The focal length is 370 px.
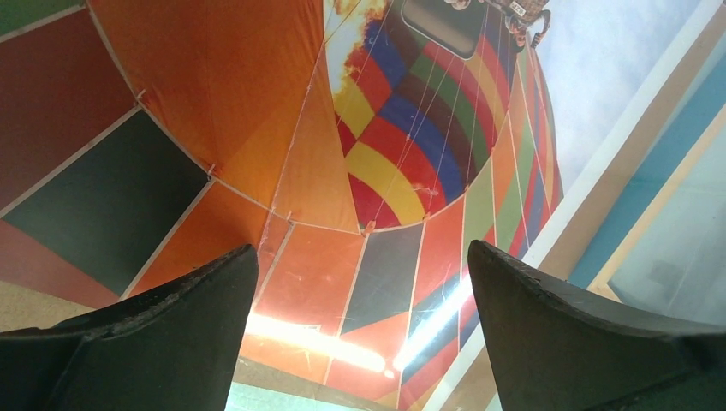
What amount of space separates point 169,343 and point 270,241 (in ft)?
0.23

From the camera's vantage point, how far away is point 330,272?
0.17 metres

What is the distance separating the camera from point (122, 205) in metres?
0.13

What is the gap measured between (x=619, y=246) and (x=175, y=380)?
260mm

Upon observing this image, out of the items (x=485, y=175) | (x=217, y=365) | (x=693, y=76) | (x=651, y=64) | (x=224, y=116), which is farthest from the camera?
(x=693, y=76)

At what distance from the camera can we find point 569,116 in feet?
0.67

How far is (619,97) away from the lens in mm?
217

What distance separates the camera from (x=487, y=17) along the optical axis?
0.17m

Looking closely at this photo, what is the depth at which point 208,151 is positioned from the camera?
0.14 metres

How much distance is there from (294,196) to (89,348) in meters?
0.10

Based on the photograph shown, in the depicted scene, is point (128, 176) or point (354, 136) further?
point (354, 136)

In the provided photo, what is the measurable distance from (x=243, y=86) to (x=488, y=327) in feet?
0.40

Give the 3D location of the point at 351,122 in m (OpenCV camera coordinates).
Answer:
(-0.006, -0.036, 0.154)

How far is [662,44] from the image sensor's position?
0.22 m

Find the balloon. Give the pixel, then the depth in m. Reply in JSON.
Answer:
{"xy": [401, 128], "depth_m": 0.165}

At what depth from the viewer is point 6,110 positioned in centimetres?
10.8

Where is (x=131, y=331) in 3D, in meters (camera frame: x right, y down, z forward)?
(-0.046, 0.024, 0.071)

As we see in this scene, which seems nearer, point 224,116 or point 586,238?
point 224,116
